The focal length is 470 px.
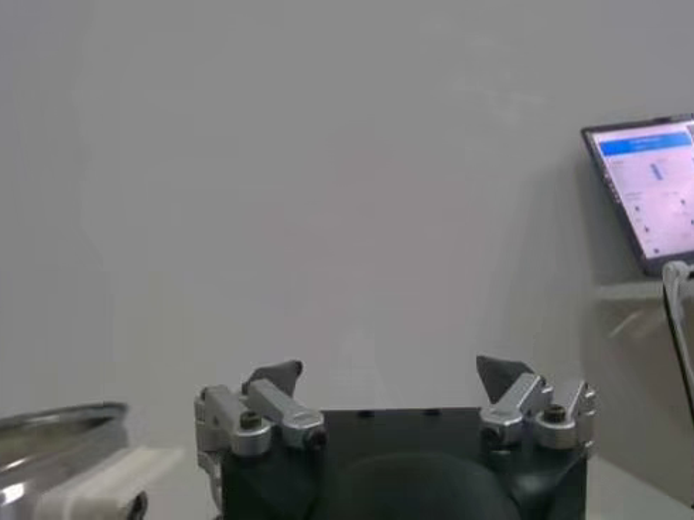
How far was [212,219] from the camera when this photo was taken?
0.70m

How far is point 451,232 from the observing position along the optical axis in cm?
70.5

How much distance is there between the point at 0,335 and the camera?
67.0cm

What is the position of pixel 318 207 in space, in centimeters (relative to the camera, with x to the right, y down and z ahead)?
(-4.0, -7.9, 70.0)

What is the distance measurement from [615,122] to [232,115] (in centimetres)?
61.2

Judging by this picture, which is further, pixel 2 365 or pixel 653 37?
pixel 653 37

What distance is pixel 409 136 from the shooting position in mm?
715

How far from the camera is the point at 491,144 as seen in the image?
721 mm

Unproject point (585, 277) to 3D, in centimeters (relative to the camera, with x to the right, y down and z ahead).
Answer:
(37.6, 2.8, 70.5)

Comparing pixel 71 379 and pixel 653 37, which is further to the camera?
pixel 653 37

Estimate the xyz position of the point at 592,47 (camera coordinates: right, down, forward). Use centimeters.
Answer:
(40.8, -35.2, 74.6)

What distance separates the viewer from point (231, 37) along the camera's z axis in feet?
2.35

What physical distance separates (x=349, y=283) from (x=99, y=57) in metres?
0.49

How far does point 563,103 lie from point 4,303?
2.901ft

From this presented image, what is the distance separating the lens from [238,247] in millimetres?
696

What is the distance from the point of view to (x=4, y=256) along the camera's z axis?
0.68 m

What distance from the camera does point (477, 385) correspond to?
2.250ft

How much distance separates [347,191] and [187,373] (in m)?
0.35

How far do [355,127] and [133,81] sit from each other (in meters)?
0.33

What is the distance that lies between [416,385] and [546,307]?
0.23 metres
